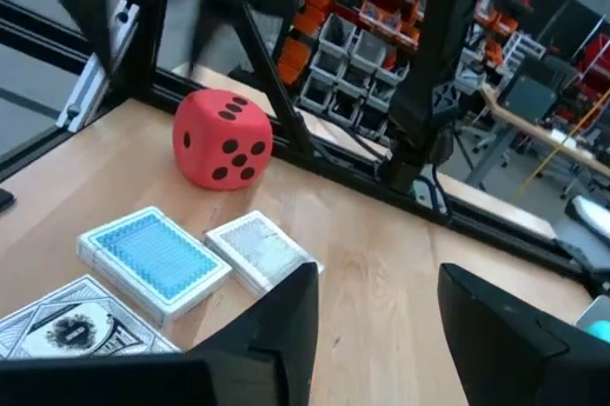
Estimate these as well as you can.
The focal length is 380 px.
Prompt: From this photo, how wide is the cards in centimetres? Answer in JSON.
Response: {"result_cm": 9.3}

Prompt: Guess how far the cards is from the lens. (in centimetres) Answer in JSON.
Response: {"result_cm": 28.6}

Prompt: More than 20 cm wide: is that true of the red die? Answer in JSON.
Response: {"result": false}

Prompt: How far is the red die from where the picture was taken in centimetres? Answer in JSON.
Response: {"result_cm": 36.0}

